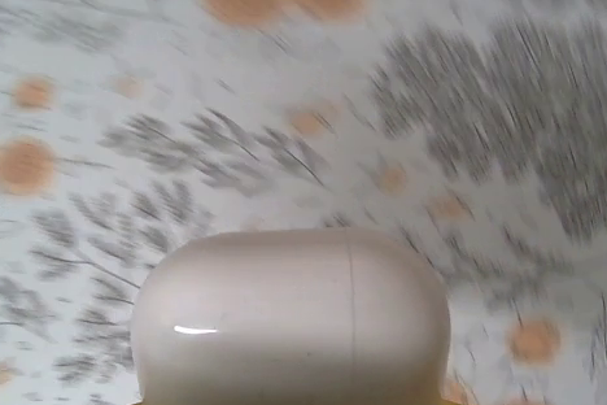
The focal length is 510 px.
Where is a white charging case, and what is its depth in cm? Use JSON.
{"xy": [291, 348], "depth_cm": 5.9}
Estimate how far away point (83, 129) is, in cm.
24.7
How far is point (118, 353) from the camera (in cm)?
22.8
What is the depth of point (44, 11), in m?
0.259
